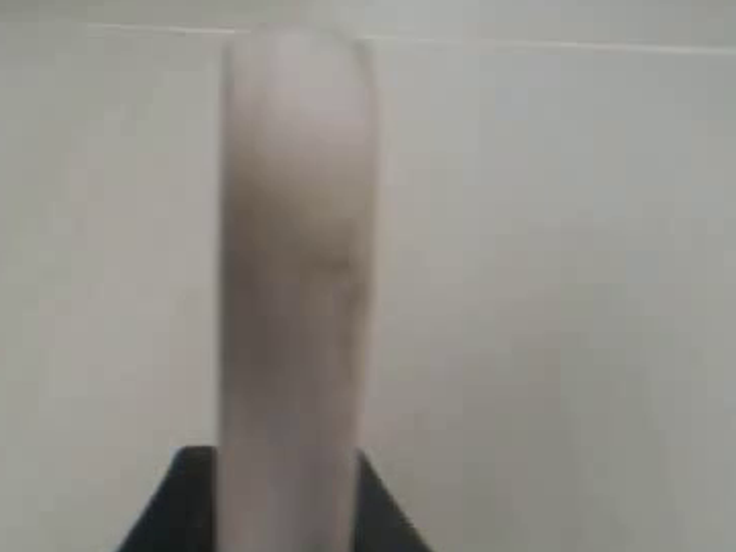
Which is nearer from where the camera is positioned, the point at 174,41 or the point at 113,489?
the point at 113,489

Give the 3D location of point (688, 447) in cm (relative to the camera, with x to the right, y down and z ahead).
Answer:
(10.8, 5.8, 36.0)

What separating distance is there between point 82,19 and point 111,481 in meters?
0.44

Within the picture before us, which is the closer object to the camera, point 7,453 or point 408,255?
point 7,453

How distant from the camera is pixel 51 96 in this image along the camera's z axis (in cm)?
57.5

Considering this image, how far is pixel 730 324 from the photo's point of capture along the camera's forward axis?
418mm

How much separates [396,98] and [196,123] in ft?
0.38

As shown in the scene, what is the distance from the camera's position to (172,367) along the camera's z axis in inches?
14.96

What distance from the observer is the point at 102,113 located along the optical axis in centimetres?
55.9

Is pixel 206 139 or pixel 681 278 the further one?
pixel 206 139

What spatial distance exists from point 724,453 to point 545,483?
65mm

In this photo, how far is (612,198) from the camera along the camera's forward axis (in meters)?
0.50

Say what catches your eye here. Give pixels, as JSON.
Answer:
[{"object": "handle", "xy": [298, 286]}]

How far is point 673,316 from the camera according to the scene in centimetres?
42.1

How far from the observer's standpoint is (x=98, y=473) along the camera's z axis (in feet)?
1.09

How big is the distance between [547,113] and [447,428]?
26.6 cm

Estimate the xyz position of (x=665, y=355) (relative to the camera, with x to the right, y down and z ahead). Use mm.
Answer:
(112, 30, 399)

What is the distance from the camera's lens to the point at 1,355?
0.38m
